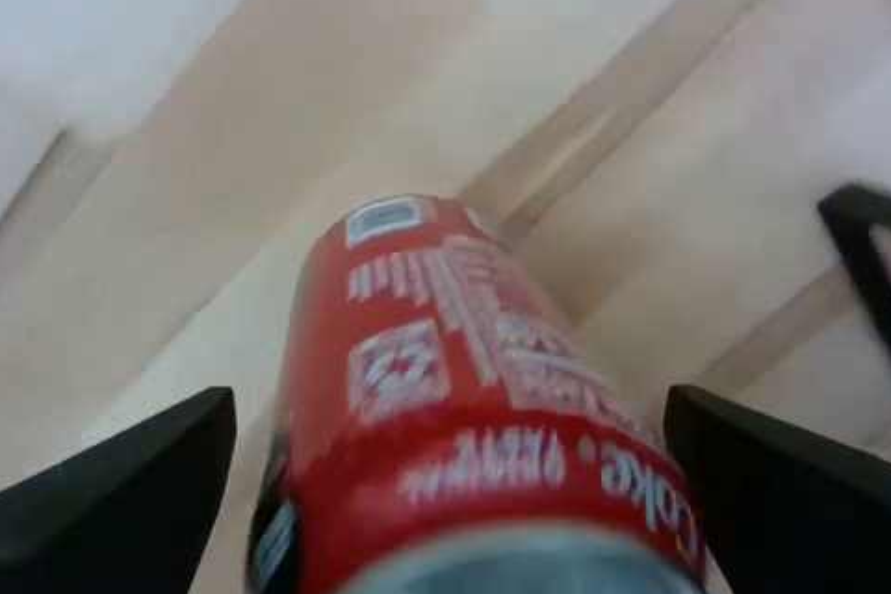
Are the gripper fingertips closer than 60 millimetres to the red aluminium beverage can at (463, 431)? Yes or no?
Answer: Yes
